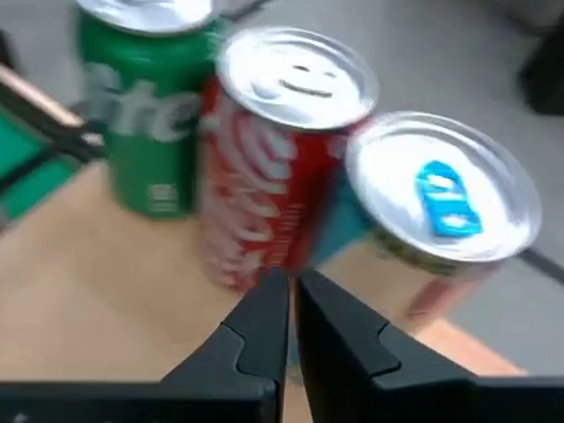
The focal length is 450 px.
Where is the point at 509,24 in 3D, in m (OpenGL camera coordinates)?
(1.236, 1.018, -2.474)

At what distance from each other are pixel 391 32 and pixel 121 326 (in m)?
2.323

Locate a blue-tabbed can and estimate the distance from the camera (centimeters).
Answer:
[445,195], 12.2 centimeters

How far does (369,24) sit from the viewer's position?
7.396 feet

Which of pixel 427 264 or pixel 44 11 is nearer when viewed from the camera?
pixel 427 264

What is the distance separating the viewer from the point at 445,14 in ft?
7.957

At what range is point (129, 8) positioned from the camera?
0.160m

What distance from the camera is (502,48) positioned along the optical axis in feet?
7.610

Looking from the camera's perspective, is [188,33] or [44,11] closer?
[188,33]

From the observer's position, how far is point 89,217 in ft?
0.808

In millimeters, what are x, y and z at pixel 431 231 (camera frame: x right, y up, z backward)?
(38, -5, -115)

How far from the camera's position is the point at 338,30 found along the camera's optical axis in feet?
7.138

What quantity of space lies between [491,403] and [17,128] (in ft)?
1.705

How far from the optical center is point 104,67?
16.6 cm

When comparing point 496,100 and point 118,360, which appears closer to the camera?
point 118,360

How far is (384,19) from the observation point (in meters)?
2.302

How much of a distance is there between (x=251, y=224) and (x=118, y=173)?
0.088 meters

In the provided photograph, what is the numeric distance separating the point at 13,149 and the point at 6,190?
0.268 metres
